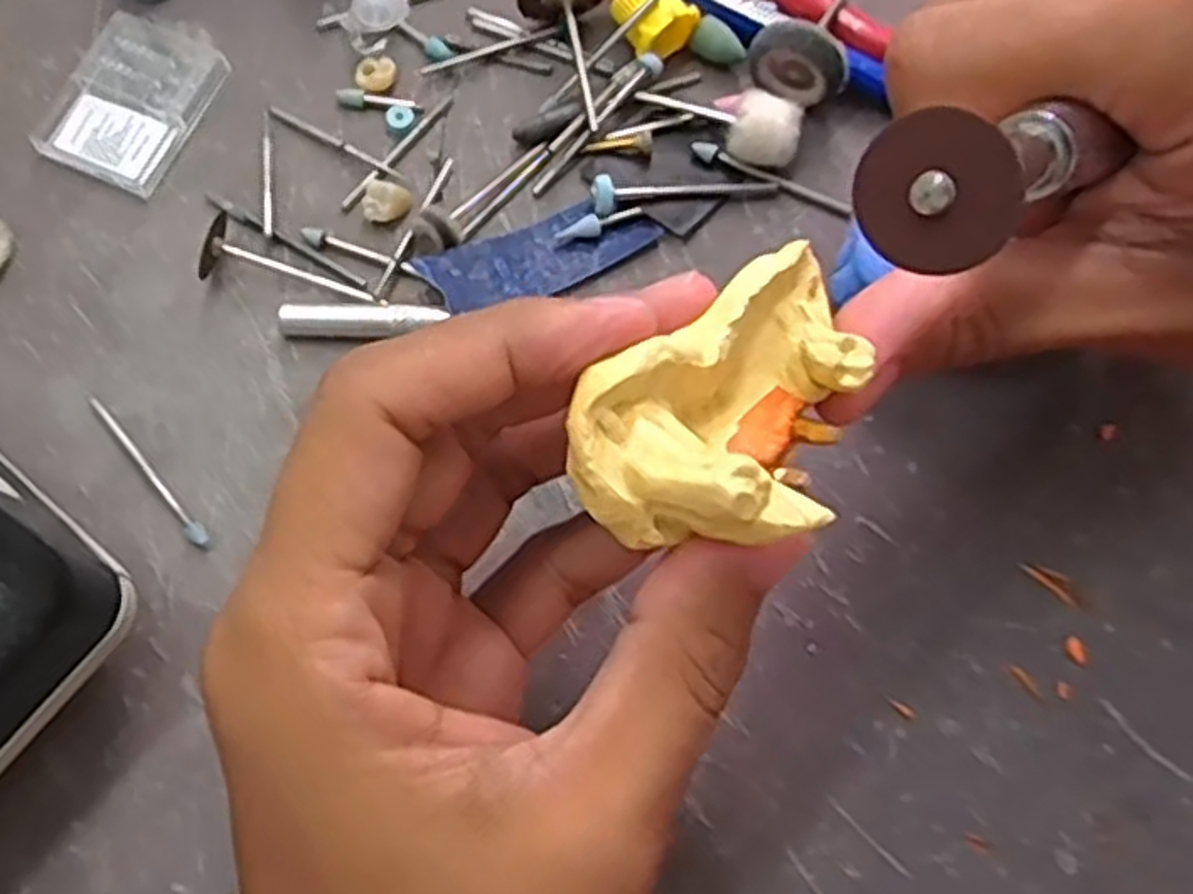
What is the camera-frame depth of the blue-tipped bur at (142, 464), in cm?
22.9
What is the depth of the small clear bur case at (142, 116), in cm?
26.0
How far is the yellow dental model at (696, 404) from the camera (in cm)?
14.8
